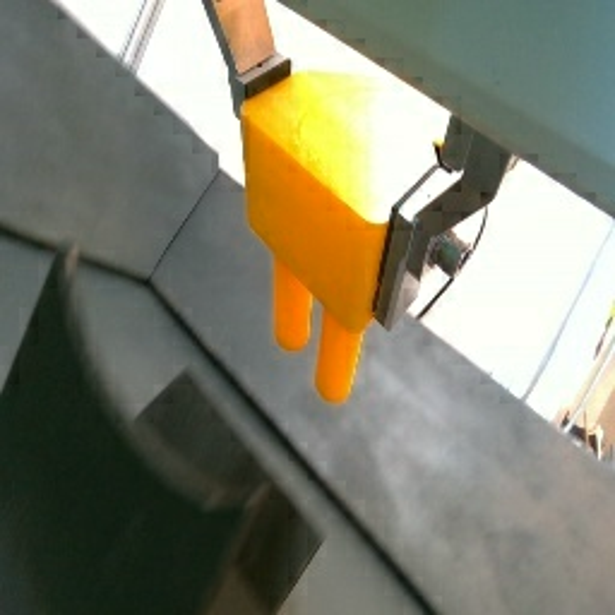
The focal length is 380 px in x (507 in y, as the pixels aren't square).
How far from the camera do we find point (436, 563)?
29.2 cm

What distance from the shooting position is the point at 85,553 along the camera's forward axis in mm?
127

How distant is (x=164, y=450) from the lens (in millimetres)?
219

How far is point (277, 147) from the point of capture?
0.13 m

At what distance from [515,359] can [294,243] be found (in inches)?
16.33

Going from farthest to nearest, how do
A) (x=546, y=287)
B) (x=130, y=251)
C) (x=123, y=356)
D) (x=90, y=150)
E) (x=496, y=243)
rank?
(x=496, y=243) → (x=546, y=287) → (x=130, y=251) → (x=90, y=150) → (x=123, y=356)

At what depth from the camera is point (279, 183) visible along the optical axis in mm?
135

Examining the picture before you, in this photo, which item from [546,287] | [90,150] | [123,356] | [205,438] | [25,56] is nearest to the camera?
[205,438]

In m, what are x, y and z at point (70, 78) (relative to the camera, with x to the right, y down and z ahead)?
(-0.241, -0.183, 0.391)

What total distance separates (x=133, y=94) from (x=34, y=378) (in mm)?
396

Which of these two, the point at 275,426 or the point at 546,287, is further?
the point at 546,287

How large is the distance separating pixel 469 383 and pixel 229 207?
0.36 m

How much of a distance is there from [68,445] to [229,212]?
1.401 ft

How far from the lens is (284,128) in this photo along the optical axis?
0.13 m

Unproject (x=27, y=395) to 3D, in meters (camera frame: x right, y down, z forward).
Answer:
(-0.111, 0.026, 0.152)

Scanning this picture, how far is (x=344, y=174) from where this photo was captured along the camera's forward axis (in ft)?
0.39

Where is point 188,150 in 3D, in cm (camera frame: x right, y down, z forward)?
(-16.2, -17.4, 54.3)

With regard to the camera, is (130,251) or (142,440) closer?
(142,440)

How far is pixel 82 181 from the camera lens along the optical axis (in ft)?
1.28

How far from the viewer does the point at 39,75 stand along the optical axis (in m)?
0.36

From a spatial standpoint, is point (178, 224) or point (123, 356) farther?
point (178, 224)

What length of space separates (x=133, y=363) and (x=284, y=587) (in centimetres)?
18.3

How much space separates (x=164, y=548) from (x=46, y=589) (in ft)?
0.19
